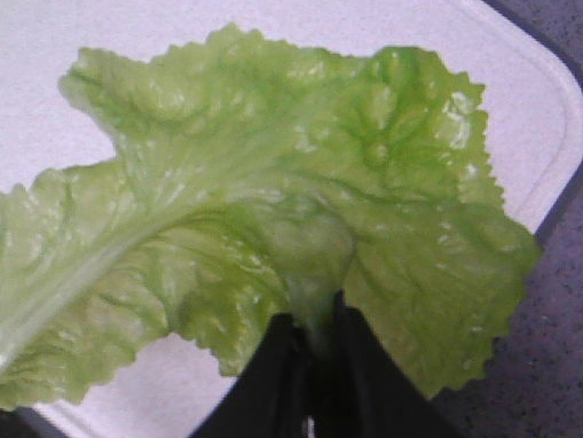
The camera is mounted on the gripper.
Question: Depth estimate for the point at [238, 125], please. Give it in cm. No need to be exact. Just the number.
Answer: 15

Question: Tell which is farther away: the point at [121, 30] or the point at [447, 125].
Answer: point at [121, 30]

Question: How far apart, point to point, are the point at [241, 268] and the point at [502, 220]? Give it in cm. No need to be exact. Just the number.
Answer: 7

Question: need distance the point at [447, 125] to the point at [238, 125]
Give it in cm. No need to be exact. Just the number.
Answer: 6

